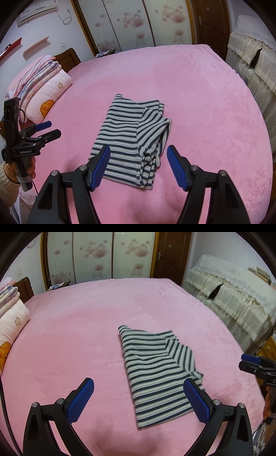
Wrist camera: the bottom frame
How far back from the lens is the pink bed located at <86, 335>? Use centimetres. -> About 41.5cm
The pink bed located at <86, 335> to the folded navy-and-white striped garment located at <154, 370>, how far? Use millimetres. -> About 315mm
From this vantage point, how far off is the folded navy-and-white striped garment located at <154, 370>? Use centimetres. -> About 29.9cm
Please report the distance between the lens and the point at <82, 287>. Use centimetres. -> About 88.6cm
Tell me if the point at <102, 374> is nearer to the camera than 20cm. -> No
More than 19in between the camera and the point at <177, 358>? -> No
